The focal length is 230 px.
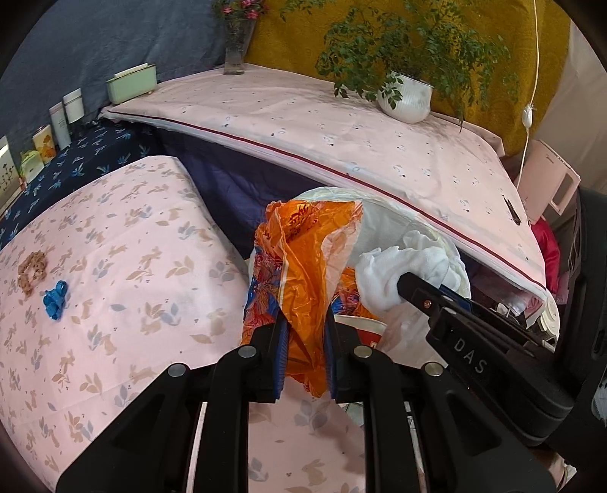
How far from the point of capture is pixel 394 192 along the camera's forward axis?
303 mm

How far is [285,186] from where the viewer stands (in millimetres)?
573

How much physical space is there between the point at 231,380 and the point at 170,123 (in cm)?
54.1

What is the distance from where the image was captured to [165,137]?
2.021 ft

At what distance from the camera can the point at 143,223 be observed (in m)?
0.245

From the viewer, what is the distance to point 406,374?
0.069 metres

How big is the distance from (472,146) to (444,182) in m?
0.430

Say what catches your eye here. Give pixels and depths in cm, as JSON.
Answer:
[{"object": "orange wrapper", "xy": [303, 265], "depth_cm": 11.7}, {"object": "lined bin", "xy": [386, 220], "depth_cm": 32.2}]

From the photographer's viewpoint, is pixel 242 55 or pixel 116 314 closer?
pixel 116 314

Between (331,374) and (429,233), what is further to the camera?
(429,233)

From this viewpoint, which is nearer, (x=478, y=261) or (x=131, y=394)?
(x=131, y=394)

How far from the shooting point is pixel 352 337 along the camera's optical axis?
8.9cm

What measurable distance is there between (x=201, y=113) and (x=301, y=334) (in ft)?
1.553

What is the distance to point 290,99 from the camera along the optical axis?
0.523m

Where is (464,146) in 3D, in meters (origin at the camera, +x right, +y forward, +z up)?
(0.486, 0.539, 0.302)

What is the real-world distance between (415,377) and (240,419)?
60 millimetres

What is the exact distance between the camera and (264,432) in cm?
13.5

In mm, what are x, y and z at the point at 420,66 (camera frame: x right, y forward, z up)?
(344, 475, 533)
